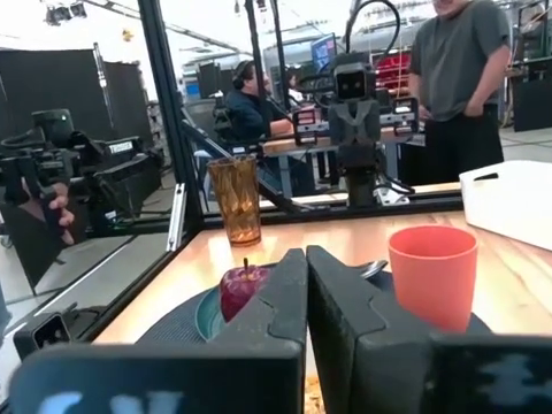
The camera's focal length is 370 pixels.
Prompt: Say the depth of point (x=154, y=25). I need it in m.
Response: ~0.710 m.

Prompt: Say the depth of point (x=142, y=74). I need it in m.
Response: ~4.018 m.

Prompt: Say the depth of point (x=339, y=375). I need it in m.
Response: ~0.071 m.

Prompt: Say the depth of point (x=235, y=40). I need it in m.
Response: ~4.761 m.

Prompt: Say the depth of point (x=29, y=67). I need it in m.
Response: ~2.896 m.

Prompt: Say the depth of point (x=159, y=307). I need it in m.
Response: ~0.521 m.

